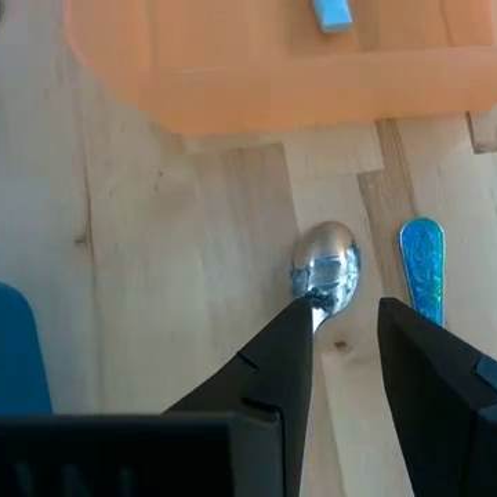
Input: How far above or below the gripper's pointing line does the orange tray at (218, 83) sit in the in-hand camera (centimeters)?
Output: up: 5.4 centimetres
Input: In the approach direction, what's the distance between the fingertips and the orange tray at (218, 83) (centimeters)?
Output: 5.9 centimetres
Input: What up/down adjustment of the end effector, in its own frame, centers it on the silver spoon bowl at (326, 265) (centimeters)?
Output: down: 2.0 centimetres
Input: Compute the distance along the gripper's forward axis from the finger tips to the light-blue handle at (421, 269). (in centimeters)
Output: 8.6 centimetres
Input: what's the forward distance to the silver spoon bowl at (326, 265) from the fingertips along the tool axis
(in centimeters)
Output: 8.3 centimetres
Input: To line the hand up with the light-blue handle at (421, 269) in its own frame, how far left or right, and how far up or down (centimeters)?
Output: right: 3.7 centimetres and down: 2.4 centimetres
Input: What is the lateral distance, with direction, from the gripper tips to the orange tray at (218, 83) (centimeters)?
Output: left: 4.2 centimetres
